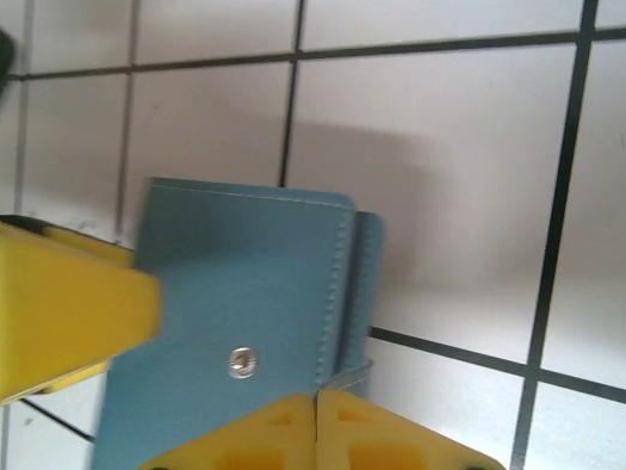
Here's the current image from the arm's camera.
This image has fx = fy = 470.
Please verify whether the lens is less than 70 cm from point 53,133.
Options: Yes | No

Yes

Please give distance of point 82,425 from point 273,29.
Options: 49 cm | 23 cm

23 cm

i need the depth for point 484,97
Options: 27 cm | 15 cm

15 cm

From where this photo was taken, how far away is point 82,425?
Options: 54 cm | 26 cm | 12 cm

26 cm

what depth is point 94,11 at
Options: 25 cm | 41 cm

25 cm

